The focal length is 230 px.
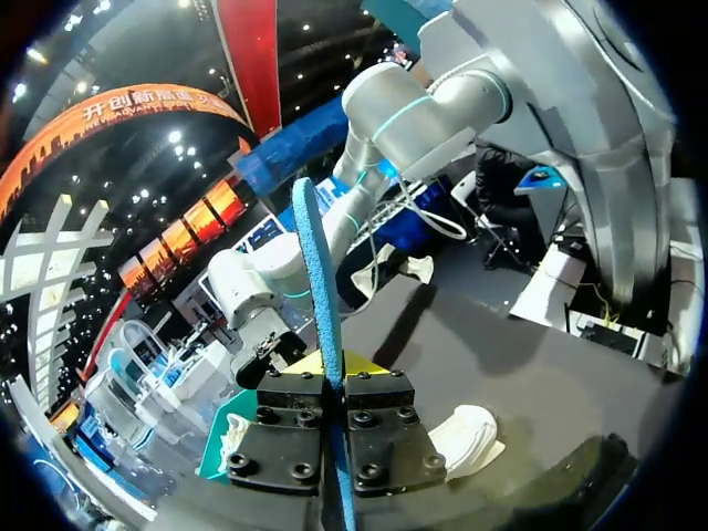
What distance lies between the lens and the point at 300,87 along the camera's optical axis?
14.417 ft

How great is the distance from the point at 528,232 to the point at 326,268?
1.53 metres

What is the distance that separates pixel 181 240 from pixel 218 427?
6208 mm

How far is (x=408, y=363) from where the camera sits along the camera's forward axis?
0.55 m

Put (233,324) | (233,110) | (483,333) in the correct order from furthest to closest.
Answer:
(233,110)
(483,333)
(233,324)

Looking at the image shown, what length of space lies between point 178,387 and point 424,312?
18.557 ft

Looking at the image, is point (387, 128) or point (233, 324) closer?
point (387, 128)

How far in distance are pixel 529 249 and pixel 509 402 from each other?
4.680ft

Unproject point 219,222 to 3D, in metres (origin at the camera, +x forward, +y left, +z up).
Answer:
(5.398, 3.282, 1.088)

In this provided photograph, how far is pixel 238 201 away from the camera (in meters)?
5.43

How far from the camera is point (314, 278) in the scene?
0.290 feet

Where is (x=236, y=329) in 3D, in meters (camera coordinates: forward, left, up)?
(0.333, 0.174, -0.102)

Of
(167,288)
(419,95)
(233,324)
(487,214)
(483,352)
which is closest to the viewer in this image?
(419,95)

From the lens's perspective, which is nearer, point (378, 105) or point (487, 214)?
point (378, 105)

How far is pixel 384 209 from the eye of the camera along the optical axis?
2525 millimetres

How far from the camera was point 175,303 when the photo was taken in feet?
17.10

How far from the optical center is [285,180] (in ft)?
7.79

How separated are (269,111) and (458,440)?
5824 millimetres

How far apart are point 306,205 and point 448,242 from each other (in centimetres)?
285.3

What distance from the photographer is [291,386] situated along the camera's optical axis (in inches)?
3.05

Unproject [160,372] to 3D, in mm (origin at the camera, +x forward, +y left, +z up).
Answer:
(3854, 4439, -2579)

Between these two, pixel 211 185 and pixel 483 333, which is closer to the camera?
pixel 483 333

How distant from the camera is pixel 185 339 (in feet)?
16.72
